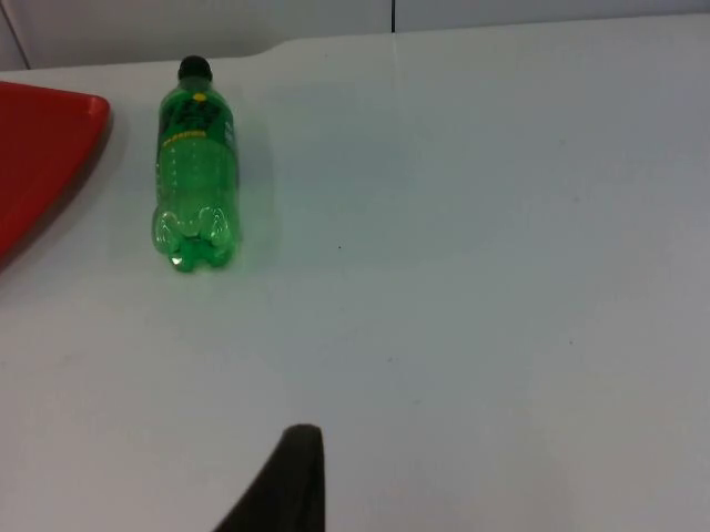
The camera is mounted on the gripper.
| camera range to the point at (x=64, y=90) (m) | 0.68 |
| camera range to the point at (x=536, y=334) (m) | 0.47 |
| camera range to the point at (x=163, y=223) (m) | 0.49 |
| camera range to the point at (x=245, y=502) (m) | 0.09 |
